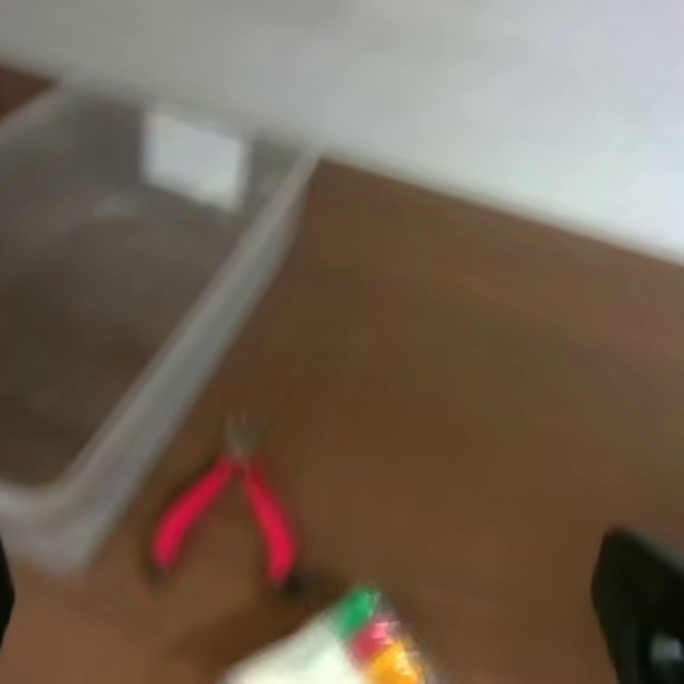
Only counting the approach direction, the red-handled pliers is forward of the fingertip plane by 0.22 m.
To bring the tool in line with the red-handled pliers, nudge it left.
